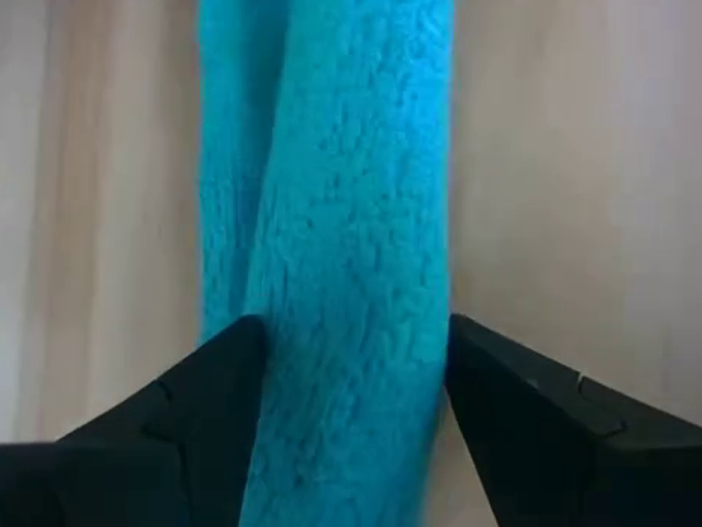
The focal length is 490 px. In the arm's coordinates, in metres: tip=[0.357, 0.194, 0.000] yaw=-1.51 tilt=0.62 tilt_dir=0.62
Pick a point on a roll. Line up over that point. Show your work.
Roll: at (344, 285)
Spot straight below the gripper: (367, 335)
Gap right in the image ≈ 0.001 m
Gap up in the image ≈ 0.009 m
Image right, in the arm's axes = (cos(yaw), sin(yaw)) = (cos(-1.51), sin(-1.51)) = (0.061, -0.998)
Image up, in the arm's axes = (-sin(yaw), cos(yaw)) = (0.998, 0.061)
Move = gap right · image right + gap up · image up = 0.001 · (0.061, -0.998) + 0.009 · (0.998, 0.061) = (0.009, 0.000) m
Goal = tip + move = (0.357, 0.194) + (0.009, 0.000) = (0.366, 0.194) m
Distance to move = √(0.009² + 0.000²) = 0.009 m
Lined up to begin with (within 0.02 m)? 0.009 < 0.02, so yes
